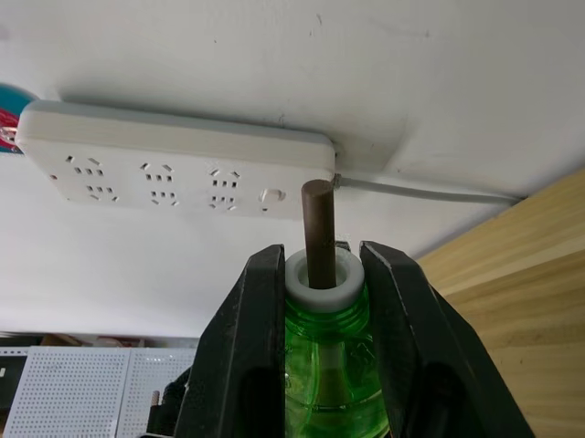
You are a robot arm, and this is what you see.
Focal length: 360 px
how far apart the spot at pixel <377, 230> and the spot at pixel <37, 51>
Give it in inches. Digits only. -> 12.6
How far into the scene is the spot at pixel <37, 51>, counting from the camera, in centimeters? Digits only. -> 18.2
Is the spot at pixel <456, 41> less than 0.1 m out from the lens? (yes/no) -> No.
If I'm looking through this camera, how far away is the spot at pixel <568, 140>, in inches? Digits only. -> 9.1
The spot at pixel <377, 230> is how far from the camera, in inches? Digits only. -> 15.3
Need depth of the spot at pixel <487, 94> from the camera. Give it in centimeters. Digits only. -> 19.9
